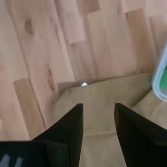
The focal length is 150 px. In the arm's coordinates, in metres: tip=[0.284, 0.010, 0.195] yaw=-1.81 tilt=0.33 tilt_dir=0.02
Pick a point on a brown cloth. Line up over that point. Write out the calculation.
Brown cloth: pixel (106, 102)
Going straight down, the gripper lands at: (100, 88)
Offset right in the picture ~ 0.013 m
Offset up in the picture ~ -0.029 m
Picture right, in the arm's axes = (cos(yaw), sin(yaw)) = (cos(-1.81), sin(-1.81)) = (-0.237, -0.972)
Picture up, in the arm's axes = (-sin(yaw), cos(yaw)) = (0.972, -0.237)
Move = offset right * picture right + offset up * picture up = 0.013 * (-0.237, -0.972) + (-0.029) * (0.972, -0.237) = (-0.031, -0.006) m
New position = tip + move = (0.284, 0.010) + (-0.031, -0.006) = (0.253, 0.004) m
Length of the move = sqrt((-0.031)**2 + (-0.006)**2) = 0.032 m
Lined up before moving (within 0.02 m)? 0.032 >= 0.02, so no
